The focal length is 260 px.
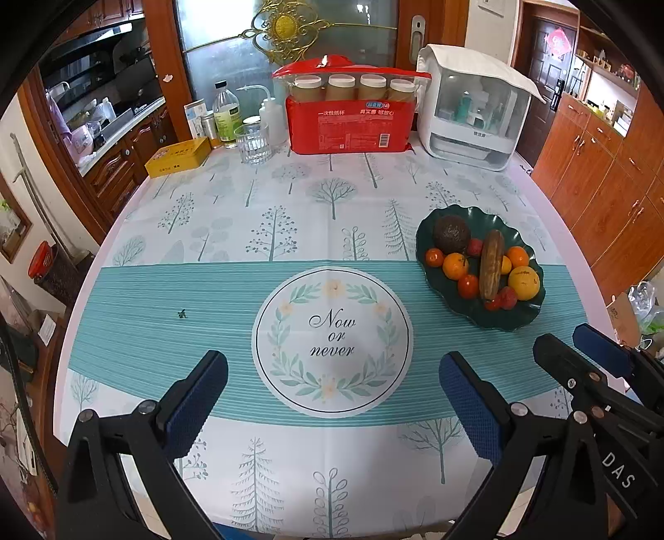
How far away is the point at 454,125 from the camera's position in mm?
450

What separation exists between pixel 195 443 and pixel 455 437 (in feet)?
1.018

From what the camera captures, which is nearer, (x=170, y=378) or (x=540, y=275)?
(x=170, y=378)

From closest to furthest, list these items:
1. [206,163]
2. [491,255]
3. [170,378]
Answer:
[170,378] < [491,255] < [206,163]

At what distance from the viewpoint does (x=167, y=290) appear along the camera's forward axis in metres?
0.350

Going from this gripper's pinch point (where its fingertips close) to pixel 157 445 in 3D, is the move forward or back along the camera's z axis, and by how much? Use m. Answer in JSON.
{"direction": "back", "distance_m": 0.082}

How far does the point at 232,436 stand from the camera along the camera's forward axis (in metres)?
0.241

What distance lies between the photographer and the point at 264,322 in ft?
1.062

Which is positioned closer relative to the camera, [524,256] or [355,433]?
[355,433]

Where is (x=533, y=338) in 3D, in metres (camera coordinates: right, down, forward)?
(0.311, 0.087, 0.293)

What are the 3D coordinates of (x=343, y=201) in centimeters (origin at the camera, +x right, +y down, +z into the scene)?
(2.4, -14.7, 45.2)

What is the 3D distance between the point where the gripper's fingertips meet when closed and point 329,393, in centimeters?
17.1

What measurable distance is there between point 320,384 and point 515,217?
51.4 centimetres

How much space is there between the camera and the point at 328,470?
0.222 metres

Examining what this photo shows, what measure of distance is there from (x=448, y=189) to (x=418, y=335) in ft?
1.125

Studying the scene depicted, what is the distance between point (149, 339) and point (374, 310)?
1.088 ft

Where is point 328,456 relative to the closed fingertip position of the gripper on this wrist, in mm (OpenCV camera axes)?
(-2, 156, 101)

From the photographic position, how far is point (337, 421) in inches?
10.04

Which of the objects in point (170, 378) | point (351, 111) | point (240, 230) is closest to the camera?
point (170, 378)

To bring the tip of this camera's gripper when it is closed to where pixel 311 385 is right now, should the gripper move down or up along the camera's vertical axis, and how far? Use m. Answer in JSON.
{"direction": "down", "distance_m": 0.085}

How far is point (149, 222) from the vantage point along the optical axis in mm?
446

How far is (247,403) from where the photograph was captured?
0.870 ft

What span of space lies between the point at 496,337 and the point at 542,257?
24.1 cm

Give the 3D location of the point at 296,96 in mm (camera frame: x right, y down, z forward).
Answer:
(-68, -374, 417)

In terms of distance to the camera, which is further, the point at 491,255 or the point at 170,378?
the point at 491,255

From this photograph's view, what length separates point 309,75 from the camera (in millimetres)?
385

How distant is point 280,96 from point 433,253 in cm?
52.8
